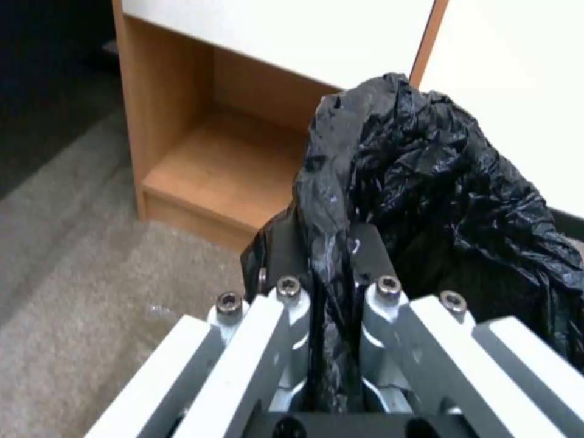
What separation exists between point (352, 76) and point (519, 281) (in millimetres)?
260

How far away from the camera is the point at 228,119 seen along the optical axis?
27.11 inches

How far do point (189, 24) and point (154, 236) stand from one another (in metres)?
0.292

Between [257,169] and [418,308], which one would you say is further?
[257,169]

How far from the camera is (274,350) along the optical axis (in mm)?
77

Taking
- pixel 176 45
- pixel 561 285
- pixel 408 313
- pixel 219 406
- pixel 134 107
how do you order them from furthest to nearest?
1. pixel 176 45
2. pixel 134 107
3. pixel 561 285
4. pixel 408 313
5. pixel 219 406

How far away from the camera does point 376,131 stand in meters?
0.138

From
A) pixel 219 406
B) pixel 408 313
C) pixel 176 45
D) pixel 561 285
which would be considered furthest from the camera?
pixel 176 45

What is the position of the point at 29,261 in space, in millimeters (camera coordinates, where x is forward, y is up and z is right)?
(458, -50, -405)

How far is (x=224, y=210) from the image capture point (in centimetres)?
50.9

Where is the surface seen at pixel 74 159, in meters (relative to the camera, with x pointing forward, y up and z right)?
(0.611, 0.092, -0.447)

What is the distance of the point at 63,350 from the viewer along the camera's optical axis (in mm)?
392

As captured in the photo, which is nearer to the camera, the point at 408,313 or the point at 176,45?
the point at 408,313

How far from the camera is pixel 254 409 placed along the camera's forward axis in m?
0.067

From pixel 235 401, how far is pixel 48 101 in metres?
0.906

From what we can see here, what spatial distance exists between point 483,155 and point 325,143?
0.286 feet

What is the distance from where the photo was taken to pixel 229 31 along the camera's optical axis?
0.357 meters

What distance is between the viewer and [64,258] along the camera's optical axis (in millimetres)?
472

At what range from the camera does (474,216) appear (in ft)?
0.502

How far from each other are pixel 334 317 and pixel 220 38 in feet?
1.129

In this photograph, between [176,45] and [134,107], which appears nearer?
[134,107]

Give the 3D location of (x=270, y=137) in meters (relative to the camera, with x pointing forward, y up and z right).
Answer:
(0.677, 0.138, -0.046)

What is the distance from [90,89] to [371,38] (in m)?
0.778
